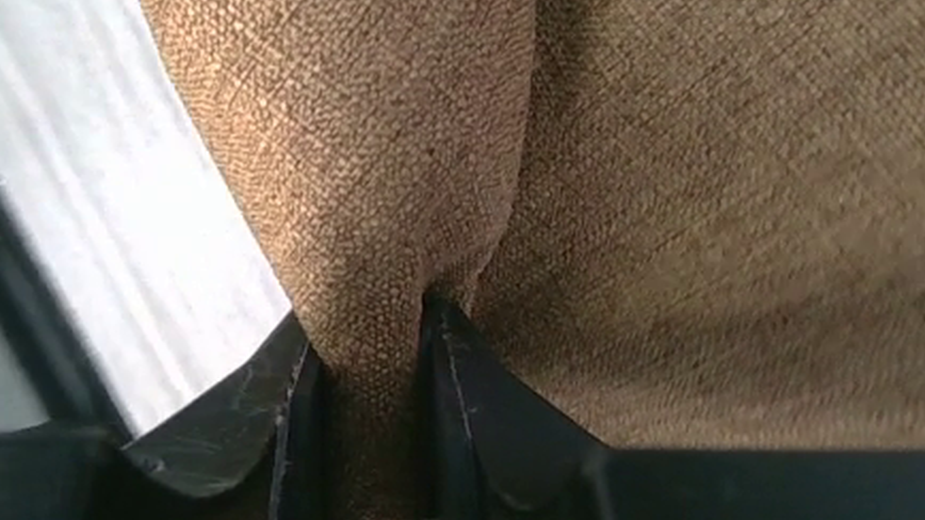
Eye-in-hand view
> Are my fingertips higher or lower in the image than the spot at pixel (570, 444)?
higher
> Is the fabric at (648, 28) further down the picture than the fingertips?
no
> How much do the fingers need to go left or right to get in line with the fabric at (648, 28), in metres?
0.036 m to the right
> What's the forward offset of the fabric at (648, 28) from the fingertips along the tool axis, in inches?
0.4 in
